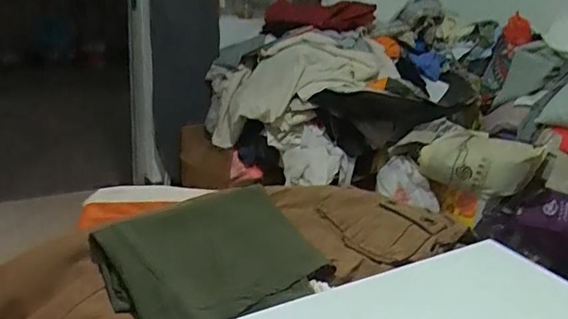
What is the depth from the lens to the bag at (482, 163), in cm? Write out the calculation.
Edges: (422, 147), (534, 174)
Actual size across the view ≈ 38.4 cm
Apparent size = √((534 - 422)² + (174 - 147)²) = 115 px
Focal length ≈ 510 px
Distance from the camera = focal length × actual size / apparent size = 510 × 38.4 / 115 = 170.3 cm
